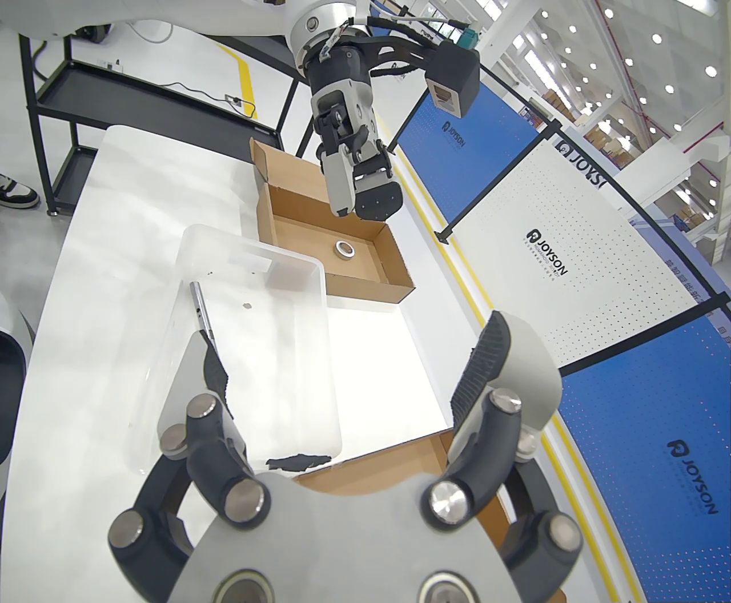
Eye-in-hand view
Q: What is the distance between the camera and the spot at pixel 144,297? Report lengths in inches. No need to be exact.
A: 15 in.
Q: What is the distance between the camera and the spot at pixel 630,103? Report lengths in inches. No need to be exact.
A: 124 in.
Q: What is the distance between the camera and the spot at pixel 119,449? Report lengths in inches. No need to be exact.
A: 11 in.
Q: What is the distance between the camera and the spot at pixel 510,68? Report lengths in inches. No need to be exact.
A: 147 in.
Q: What is the distance between the camera and the spot at pixel 264,52? Report lengths in inches. No need to be exact.
A: 28 in.
Q: What is the distance between the camera and the spot at pixel 215,427? Report lengths in inches. No need to be exact.
A: 3 in.
